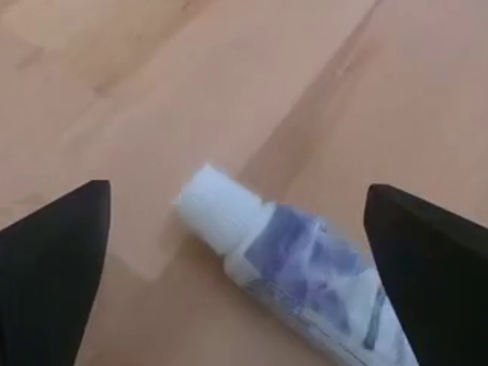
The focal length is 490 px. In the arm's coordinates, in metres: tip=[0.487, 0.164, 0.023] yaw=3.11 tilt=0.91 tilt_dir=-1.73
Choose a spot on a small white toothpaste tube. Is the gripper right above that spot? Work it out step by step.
Small white toothpaste tube: at (304, 272)
Where the gripper would land: (233, 221)
Error right in the picture ≈ 0.016 m
Error up in the picture ≈ -0.011 m
Picture right, in the arm's axes = (cos(yaw), sin(yaw)) = (cos(3.11), sin(3.11)) = (-1.000, 0.032)
Picture up, in the arm's axes = (-sin(yaw), cos(yaw)) = (-0.032, -1.000)
Move = error right * picture right + error up * picture up = 0.016 * (-1.000, 0.032) + (-0.011) * (-0.032, -1.000) = (-0.016, 0.012) m
New position = tip + move = (0.487, 0.164) + (-0.016, 0.012) = (0.471, 0.176) m
Distance to move = sqrt((-0.016)^2 + 0.012^2) = 0.02000 m
Lined up (within 0.02 m)? 0.02000 >= 0.02, so no
